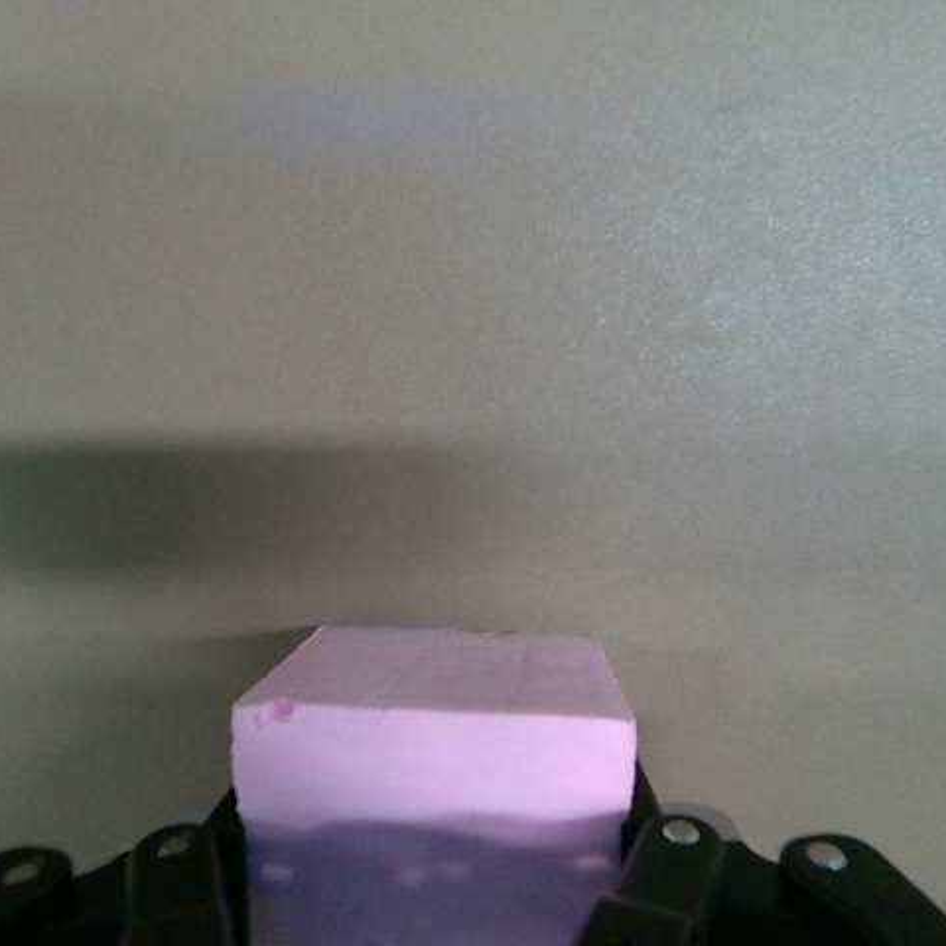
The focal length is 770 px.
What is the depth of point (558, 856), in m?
0.116
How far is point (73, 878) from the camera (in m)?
0.109
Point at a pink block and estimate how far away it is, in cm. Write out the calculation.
Pixel: (436, 779)
Edge pixels: (235, 786), (631, 786)
Apparent span = 631 − 235 = 396 px
Actual span ≈ 6.0 cm
Distance = focal length × actual span / apparent span = 770 × 6.0 / 396 = 11.7 cm
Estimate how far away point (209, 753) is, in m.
0.177
